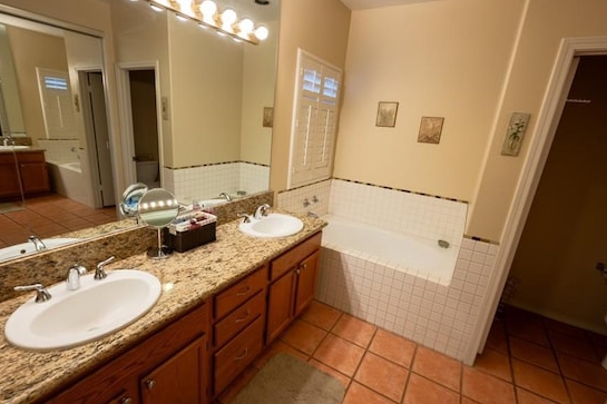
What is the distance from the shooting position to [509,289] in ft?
8.58

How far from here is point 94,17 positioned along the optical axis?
1.21m

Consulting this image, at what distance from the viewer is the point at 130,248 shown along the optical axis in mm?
1373

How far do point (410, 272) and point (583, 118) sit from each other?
178cm

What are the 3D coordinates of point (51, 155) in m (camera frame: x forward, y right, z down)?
(1.14, -1.04, -0.19)

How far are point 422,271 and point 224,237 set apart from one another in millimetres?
1489

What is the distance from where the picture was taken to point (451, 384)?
6.15 feet

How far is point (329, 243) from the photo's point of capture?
8.20 ft

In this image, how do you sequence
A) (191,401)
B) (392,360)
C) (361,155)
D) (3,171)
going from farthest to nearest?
(361,155), (392,360), (191,401), (3,171)

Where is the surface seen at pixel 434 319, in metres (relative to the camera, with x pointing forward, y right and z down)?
(2.12, 0.94, 0.86)

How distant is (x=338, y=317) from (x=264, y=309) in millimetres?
925

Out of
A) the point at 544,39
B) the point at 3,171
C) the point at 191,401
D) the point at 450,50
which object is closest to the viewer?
the point at 3,171

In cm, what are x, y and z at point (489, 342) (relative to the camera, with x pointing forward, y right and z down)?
(228, 143, 108)

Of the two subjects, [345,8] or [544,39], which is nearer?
[544,39]

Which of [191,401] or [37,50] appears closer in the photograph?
[37,50]

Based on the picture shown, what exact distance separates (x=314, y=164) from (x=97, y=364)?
2225 millimetres

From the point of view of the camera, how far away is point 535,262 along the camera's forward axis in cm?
263

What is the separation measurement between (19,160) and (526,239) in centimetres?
346

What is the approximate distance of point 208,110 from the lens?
5.93ft

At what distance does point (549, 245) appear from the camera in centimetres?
255

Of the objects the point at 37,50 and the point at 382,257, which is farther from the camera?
the point at 382,257

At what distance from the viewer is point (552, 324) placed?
257cm

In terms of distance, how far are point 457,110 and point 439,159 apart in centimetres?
43
